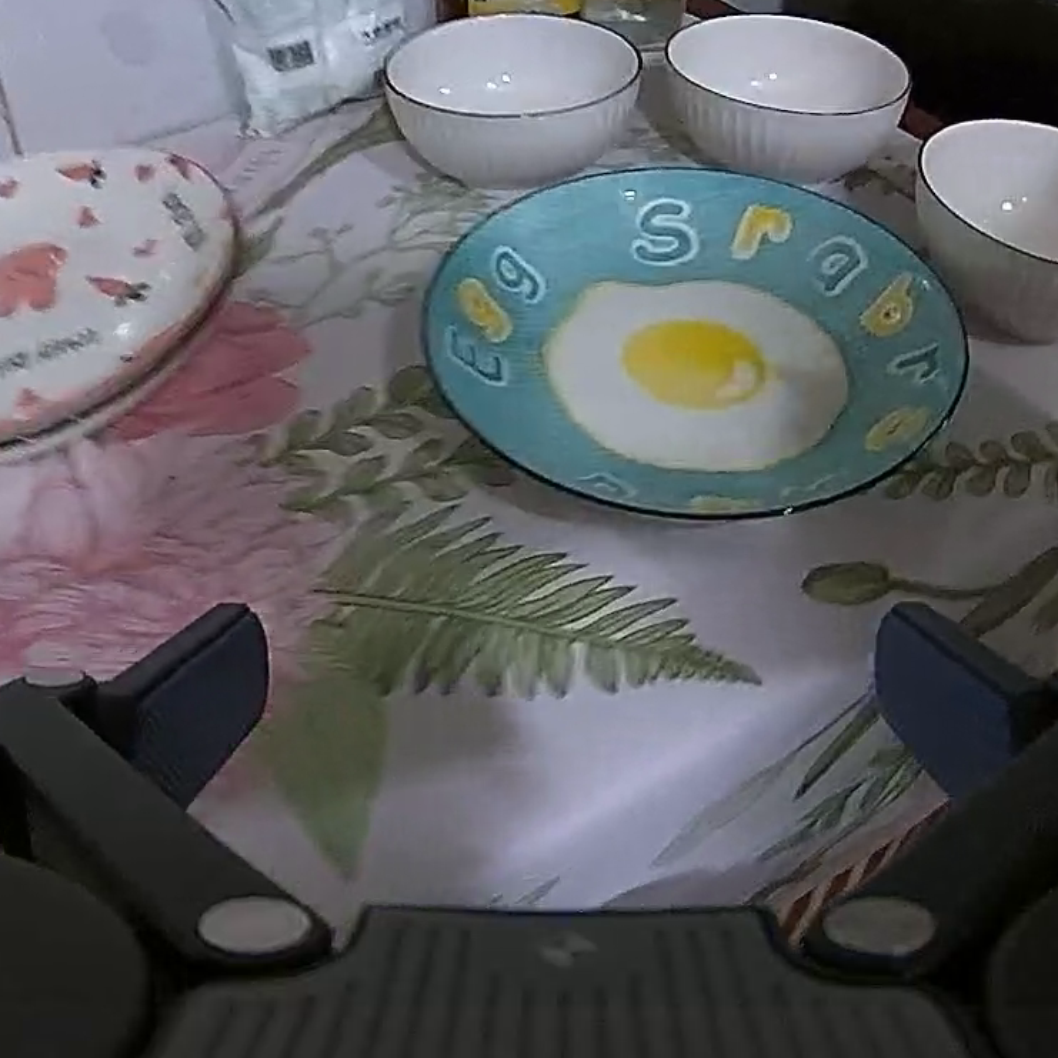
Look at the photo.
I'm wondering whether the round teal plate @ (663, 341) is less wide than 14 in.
Yes
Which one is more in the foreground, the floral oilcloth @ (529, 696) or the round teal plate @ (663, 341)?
The floral oilcloth
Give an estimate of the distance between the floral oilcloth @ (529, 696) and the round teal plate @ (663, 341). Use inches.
6.3 in
